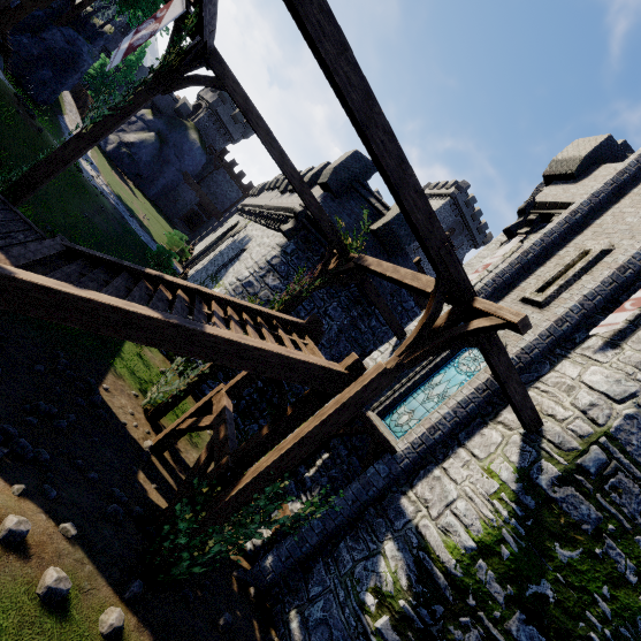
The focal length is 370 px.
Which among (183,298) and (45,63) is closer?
(183,298)

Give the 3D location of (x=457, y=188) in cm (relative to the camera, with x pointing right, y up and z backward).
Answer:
(2172, 2075, -5851)

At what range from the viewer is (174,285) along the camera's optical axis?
8.65m

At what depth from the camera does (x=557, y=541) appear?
635 cm

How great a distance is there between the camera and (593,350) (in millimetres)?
7919

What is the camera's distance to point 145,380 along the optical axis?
1267 cm

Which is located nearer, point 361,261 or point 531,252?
point 361,261

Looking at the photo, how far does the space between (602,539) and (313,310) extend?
11386 millimetres

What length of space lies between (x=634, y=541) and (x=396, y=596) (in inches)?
171

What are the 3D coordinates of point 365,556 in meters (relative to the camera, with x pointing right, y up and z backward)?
(0.95, -4.99, -7.50)

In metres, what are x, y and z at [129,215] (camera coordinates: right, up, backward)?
(-15.18, 8.26, -30.44)

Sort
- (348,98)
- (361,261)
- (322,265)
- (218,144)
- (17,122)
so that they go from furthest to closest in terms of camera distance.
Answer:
1. (218,144)
2. (17,122)
3. (322,265)
4. (361,261)
5. (348,98)

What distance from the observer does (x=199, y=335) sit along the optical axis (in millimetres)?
6108

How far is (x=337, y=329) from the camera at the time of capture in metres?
15.9

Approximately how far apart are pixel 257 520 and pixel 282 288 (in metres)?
10.6

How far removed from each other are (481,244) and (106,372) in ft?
207

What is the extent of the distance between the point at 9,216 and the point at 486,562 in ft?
35.8

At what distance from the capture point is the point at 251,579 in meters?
8.11

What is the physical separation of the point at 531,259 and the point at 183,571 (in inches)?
462

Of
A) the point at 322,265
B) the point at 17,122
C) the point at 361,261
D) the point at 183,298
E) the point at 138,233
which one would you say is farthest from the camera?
the point at 138,233

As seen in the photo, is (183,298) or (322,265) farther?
(322,265)

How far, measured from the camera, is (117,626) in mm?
4472

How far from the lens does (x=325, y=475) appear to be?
32.7ft
